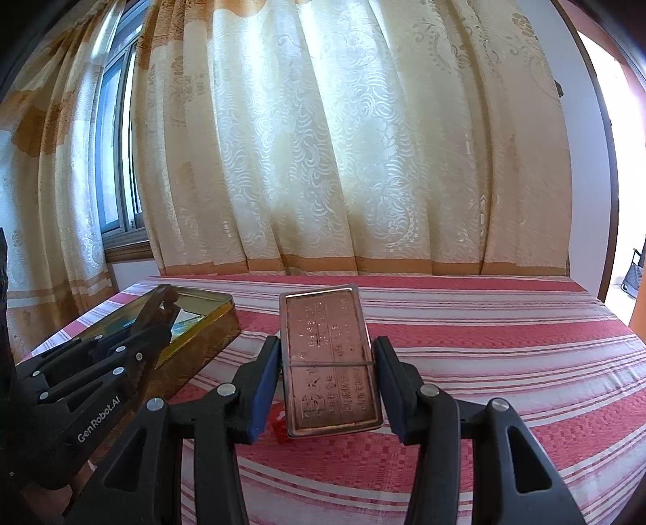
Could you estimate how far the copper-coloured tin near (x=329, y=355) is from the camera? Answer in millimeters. 108
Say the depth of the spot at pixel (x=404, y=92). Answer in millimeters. 337
